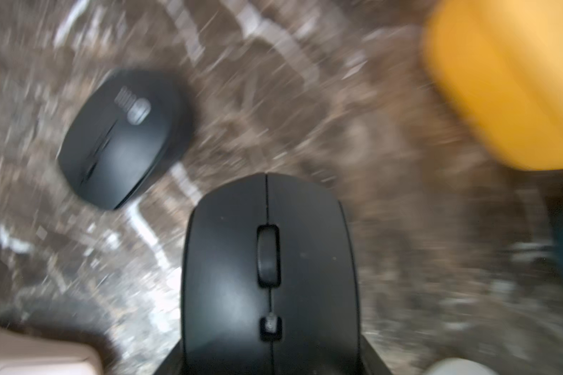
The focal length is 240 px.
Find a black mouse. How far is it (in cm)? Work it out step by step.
Location: (130, 132)
Opposite edges: (71, 186), (179, 85)
Size in pixels = √((179 - 71)² + (186 - 85)²) = 148 px
Real size ≈ 9.2 cm
Depth = focal length × real size / size in pixels = 240 × 9.2 / 148 = 14.9 cm
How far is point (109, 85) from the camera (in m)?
0.144
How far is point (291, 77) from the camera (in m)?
0.180
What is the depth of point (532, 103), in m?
0.134
